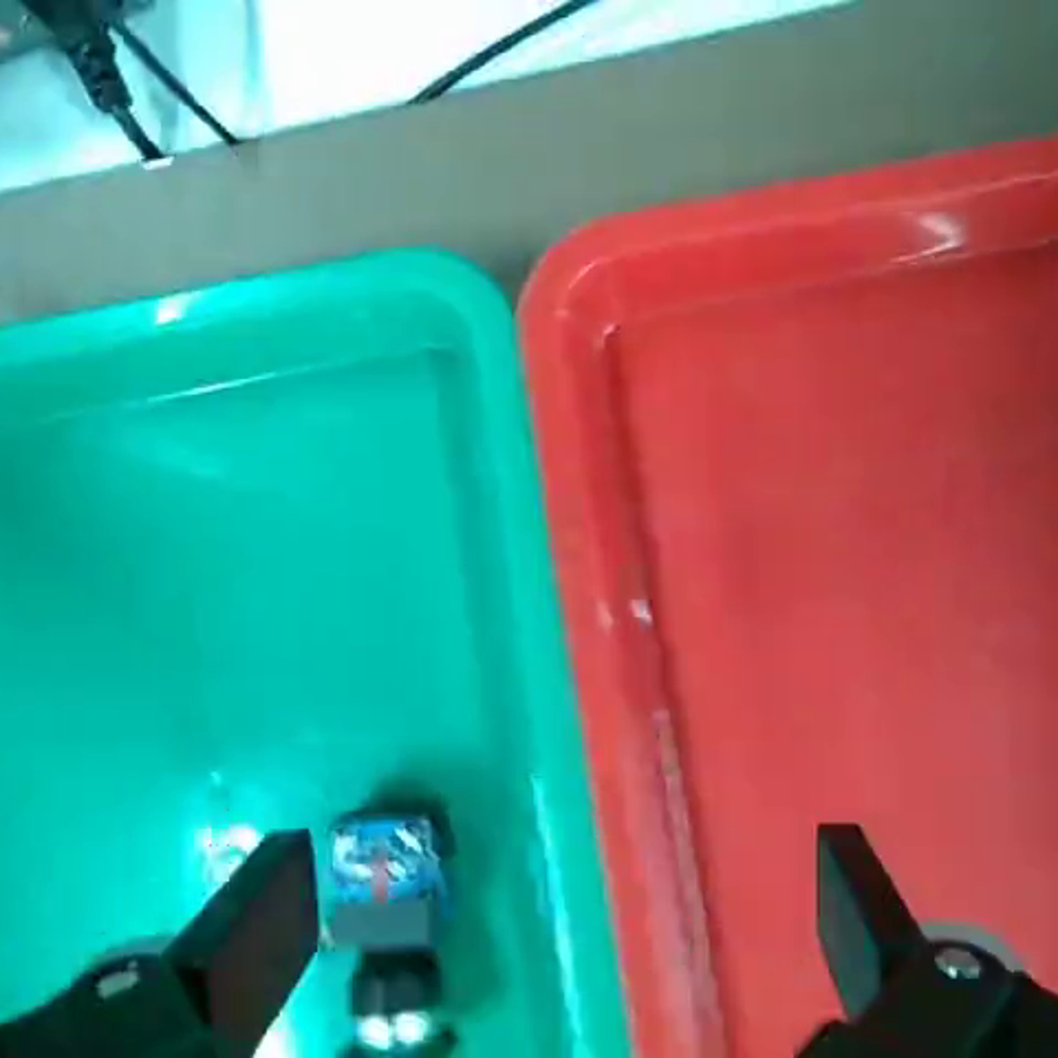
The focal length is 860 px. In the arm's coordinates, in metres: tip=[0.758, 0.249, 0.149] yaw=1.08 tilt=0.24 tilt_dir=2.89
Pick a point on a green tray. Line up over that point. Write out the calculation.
Green tray: pixel (179, 554)
Where the gripper would land: (614, 752)
Gap right in the picture: about -0.159 m
Gap up in the picture: about 0.066 m
Picture right, in the arm's axes = (cos(yaw), sin(yaw)) = (cos(1.08), sin(1.08)) = (0.471, 0.882)
Picture up, in the arm's axes = (-sin(yaw), cos(yaw)) = (-0.882, 0.471)
Move = gap right * picture right + gap up * picture up = -0.159 * (0.471, 0.882) + 0.066 * (-0.882, 0.471) = (-0.133, -0.109) m
Goal = tip + move = (0.758, 0.249) + (-0.133, -0.109) = (0.625, 0.140) m
Distance to move = sqrt((-0.133)^2 + (-0.109)^2) = 0.172 m
Lined up before the move (within 0.02 m)? 0.172 >= 0.02, so no
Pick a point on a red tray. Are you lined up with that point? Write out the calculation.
Red tray: pixel (948, 508)
Where the gripper would land: (614, 752)
Gap right in the picture: about 0.113 m
Gap up in the picture: about 0.079 m
Picture right, in the arm's axes = (cos(yaw), sin(yaw)) = (cos(1.08), sin(1.08)) = (0.471, 0.882)
Picture up, in the arm's axes = (-sin(yaw), cos(yaw)) = (-0.882, 0.471)
Move = gap right * picture right + gap up * picture up = 0.113 * (0.471, 0.882) + 0.079 * (-0.882, 0.471) = (-0.016, 0.137) m
Goal = tip + move = (0.758, 0.249) + (-0.016, 0.137) = (0.742, 0.386) m
Distance to move = sqrt((-0.016)^2 + 0.137^2) = 0.138 m
Lined up (within 0.02 m)? 0.138 >= 0.02, so no
